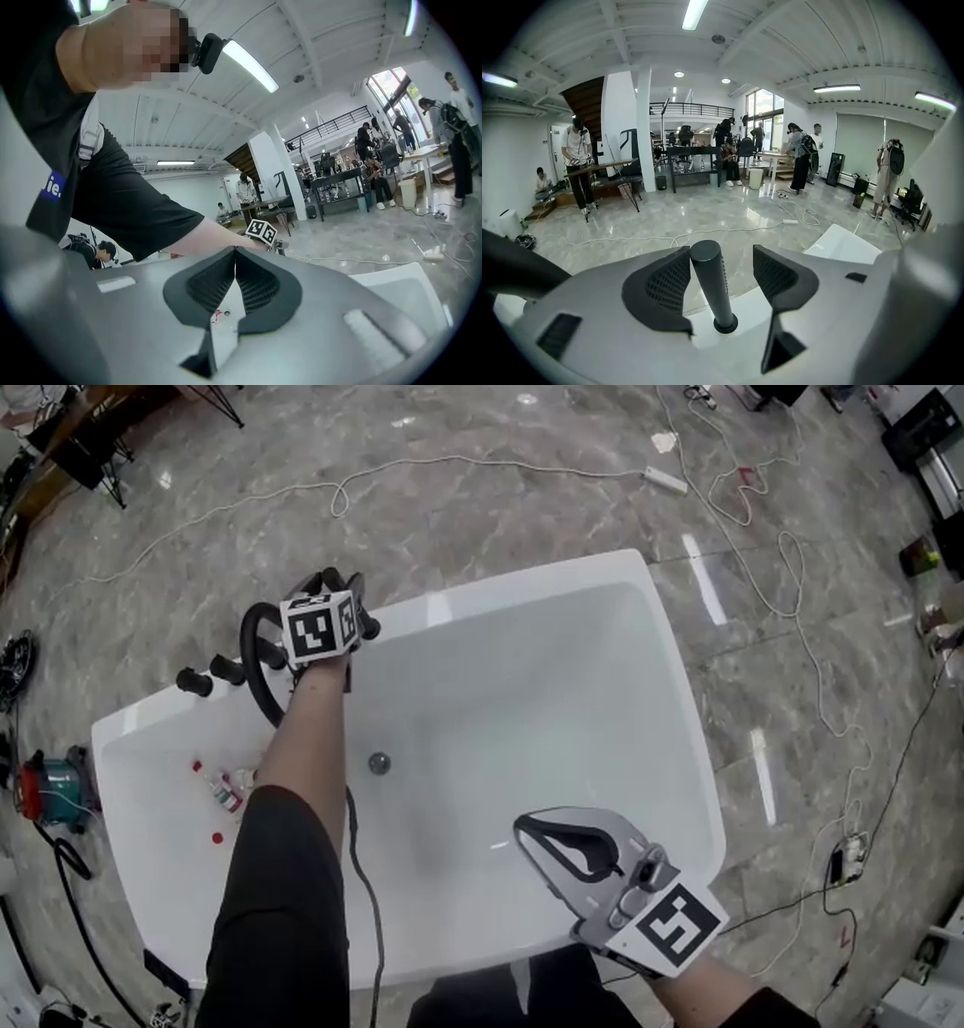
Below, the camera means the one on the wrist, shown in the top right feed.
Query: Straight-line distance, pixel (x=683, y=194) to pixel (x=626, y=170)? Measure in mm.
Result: The distance is about 1501 mm.
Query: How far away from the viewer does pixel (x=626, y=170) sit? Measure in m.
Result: I'd estimate 2.06 m.
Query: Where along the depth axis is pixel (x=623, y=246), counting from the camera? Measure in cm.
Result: 87 cm or so.
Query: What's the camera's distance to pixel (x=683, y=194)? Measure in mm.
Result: Roughly 2090 mm from the viewpoint.
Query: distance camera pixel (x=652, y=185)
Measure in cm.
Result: It's 217 cm away.
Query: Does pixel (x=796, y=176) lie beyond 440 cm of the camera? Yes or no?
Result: No.
